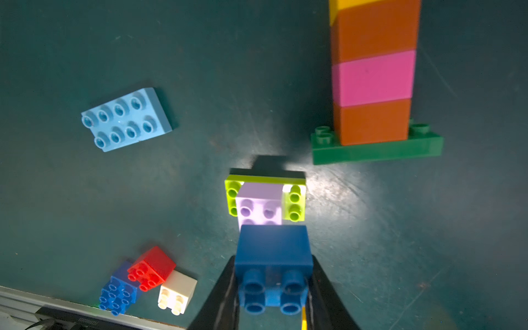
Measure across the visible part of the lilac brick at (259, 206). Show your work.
Physical size ≈ 3.0 cm
Edges: (236, 205), (281, 207)
Size in the image = √((281 − 236)² + (207 − 205)²) = 45 px
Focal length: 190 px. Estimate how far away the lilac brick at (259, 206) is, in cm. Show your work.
Distance = focal length × physical size / size in the image = 190 × 3.0 / 45 = 12.7 cm
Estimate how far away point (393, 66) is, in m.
0.084
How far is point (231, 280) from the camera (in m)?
0.069
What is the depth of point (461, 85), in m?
0.108
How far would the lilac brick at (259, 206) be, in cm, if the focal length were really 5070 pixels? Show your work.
Distance = focal length × physical size / size in the image = 5070 × 3.0 / 45 = 338.0 cm
